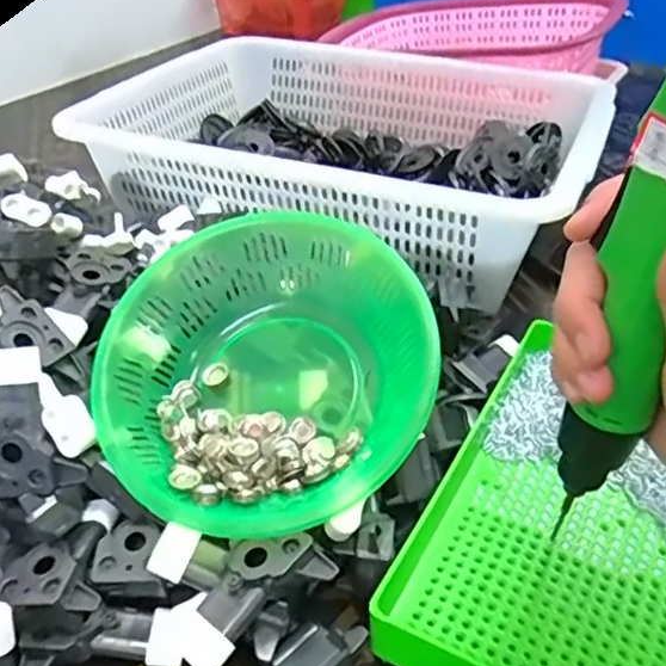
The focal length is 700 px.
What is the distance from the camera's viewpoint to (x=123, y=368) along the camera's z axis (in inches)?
13.49

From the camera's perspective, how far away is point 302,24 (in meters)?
1.114

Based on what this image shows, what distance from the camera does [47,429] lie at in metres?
0.318

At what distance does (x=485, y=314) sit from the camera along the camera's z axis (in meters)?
0.486

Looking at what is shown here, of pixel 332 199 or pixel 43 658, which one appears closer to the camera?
pixel 43 658

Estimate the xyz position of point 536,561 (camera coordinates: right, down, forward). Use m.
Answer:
(0.099, 0.111, 0.341)

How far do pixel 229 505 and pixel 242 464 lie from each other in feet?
0.091

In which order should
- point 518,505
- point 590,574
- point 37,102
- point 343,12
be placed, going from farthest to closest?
point 343,12
point 37,102
point 518,505
point 590,574

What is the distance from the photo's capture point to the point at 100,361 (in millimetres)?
337

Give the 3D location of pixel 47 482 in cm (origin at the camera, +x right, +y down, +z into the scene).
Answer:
(-12.8, 6.7, 31.2)

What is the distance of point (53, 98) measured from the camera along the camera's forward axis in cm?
93.3

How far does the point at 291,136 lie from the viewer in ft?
2.324

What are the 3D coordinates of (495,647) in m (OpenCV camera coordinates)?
(0.071, 0.137, 0.306)

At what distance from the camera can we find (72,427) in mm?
320

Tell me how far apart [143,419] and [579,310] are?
8.10 inches

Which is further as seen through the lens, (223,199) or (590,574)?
(223,199)

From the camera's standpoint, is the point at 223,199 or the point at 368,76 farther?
the point at 368,76

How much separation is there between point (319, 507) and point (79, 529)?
4.52 inches

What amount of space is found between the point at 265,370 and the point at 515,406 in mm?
151

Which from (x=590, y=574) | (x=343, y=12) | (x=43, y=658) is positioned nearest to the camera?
(x=43, y=658)

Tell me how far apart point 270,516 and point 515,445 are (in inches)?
6.45

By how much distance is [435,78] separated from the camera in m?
0.665

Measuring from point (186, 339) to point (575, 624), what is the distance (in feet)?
0.765
